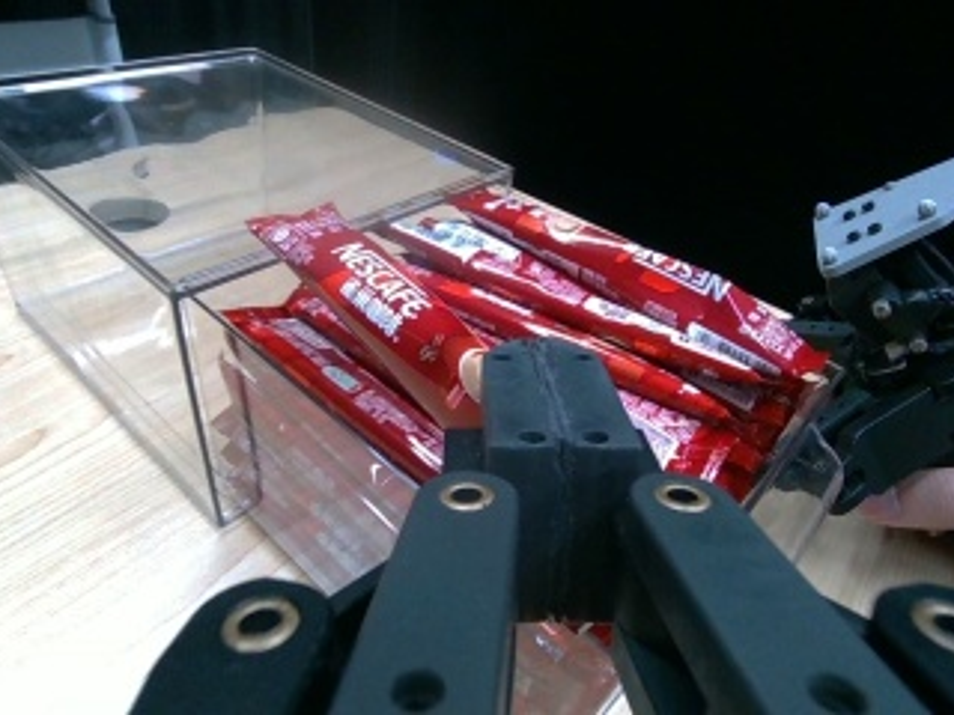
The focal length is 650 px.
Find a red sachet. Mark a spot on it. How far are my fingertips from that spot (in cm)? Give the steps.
Where the fingertips would meet: at (526, 401), depth ≈ 11.4 cm
Red sachet: at (639, 275), depth ≈ 22.1 cm
Ahead = object depth - fingertip depth = 22.1 - 11.4 = 10.7 cm
Right of the fingertips ≈ 4.8 cm
Down from the fingertips ≈ -3.6 cm
Total distance = √(ahead² + right² + down²) = √(10.7² + 4.8² + (-3.6)²) = 12.3 cm
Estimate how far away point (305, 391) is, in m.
0.182
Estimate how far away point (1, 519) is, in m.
0.239
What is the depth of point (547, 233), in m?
0.237
